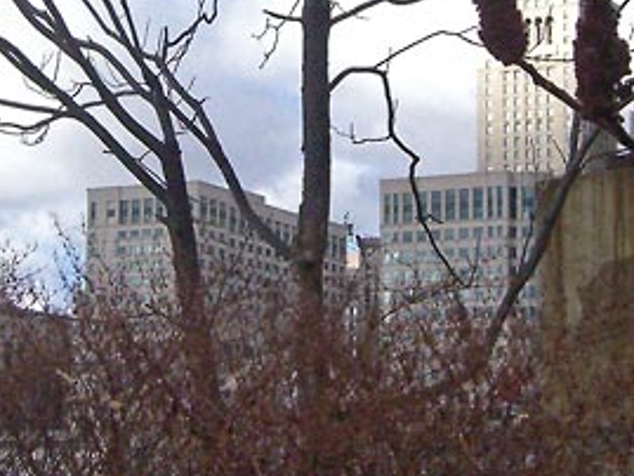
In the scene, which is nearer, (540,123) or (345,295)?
(345,295)

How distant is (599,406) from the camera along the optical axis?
635 centimetres

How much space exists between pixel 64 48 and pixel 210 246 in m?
1.45

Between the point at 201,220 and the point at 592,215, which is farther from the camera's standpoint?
the point at 592,215

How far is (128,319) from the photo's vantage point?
21.5 ft

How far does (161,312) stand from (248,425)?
67cm

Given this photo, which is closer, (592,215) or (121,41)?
(121,41)

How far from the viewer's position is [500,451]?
6.10 metres

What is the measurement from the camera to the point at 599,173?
11.8m

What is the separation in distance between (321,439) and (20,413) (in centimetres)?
117

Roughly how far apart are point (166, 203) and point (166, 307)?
1.79 meters

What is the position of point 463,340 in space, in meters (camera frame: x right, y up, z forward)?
(0.54, -0.38, 6.38)

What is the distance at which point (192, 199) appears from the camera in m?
9.08

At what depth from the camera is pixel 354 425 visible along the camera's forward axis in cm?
608

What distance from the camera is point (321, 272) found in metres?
8.08

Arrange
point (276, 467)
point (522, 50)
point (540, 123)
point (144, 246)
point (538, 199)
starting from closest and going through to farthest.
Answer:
point (522, 50), point (276, 467), point (144, 246), point (538, 199), point (540, 123)

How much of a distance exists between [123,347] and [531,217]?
18.8 feet

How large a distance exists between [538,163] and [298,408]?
7877 mm

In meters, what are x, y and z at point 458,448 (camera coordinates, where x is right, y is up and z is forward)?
(0.50, -0.74, 6.09)

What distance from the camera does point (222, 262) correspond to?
7.12 meters

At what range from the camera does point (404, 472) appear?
6097 millimetres

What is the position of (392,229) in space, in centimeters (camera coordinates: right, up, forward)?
(45, 5, 1029)

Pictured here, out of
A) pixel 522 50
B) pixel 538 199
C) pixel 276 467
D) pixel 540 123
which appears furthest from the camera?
pixel 540 123
